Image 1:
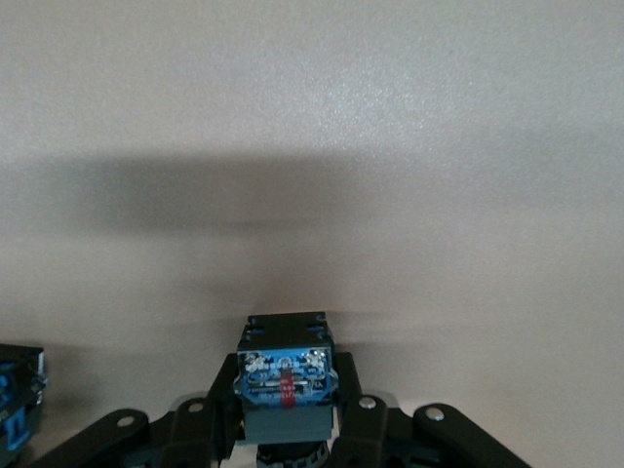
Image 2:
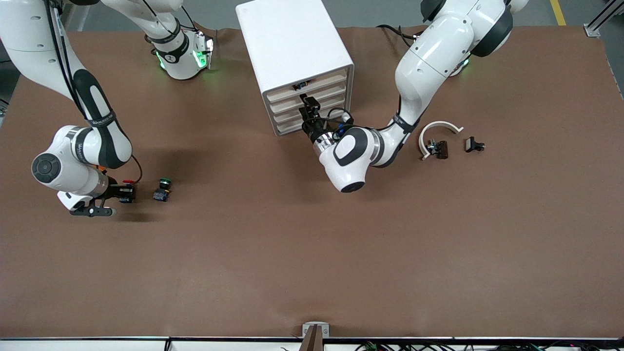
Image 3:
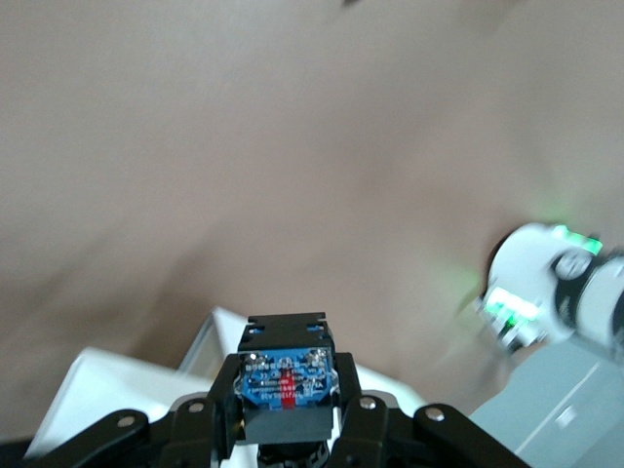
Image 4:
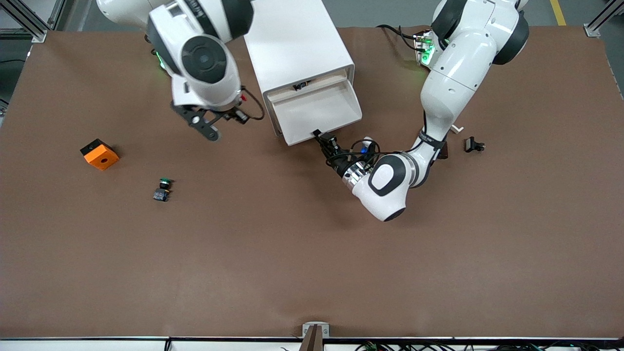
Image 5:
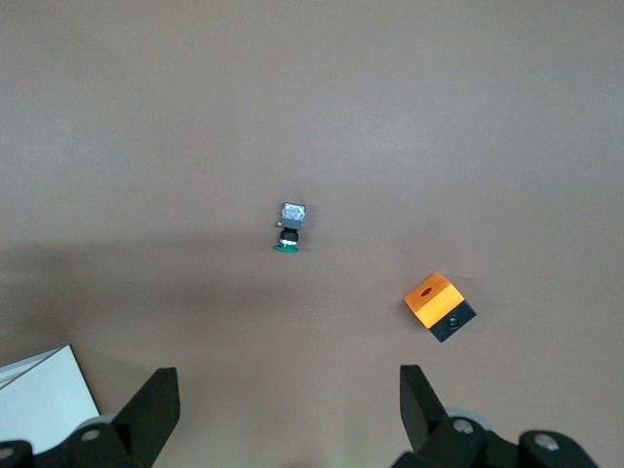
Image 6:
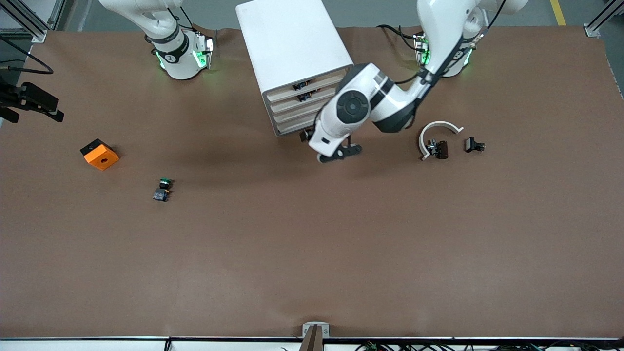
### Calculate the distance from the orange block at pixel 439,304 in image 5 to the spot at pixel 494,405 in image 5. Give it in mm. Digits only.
267

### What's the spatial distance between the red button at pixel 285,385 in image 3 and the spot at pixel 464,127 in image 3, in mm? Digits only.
522

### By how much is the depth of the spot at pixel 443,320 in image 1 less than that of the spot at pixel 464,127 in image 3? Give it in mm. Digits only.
385

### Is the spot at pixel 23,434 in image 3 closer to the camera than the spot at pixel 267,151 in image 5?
Yep

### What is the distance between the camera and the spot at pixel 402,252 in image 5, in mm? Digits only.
631

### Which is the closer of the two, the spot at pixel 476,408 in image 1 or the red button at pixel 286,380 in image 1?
red button at pixel 286,380 in image 1

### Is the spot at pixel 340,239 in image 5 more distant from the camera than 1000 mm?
Nope

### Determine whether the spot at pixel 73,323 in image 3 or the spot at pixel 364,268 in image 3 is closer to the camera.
spot at pixel 73,323 in image 3

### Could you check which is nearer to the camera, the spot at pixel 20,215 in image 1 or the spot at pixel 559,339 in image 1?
spot at pixel 20,215 in image 1

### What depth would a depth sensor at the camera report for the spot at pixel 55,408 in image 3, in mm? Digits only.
292

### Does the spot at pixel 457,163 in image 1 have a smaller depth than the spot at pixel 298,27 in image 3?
Yep

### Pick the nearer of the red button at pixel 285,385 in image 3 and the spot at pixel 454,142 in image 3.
red button at pixel 285,385 in image 3

